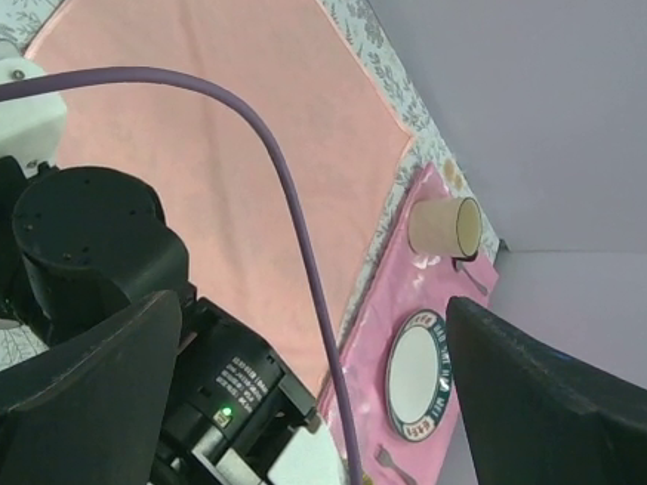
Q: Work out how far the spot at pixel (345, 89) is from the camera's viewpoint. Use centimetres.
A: 76.9
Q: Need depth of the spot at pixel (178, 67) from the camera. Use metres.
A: 0.560
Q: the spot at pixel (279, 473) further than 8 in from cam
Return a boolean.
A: True
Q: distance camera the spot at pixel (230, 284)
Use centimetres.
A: 61.5
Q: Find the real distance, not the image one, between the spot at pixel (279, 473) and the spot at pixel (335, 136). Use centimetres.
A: 53.2
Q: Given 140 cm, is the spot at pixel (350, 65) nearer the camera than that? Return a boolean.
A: True
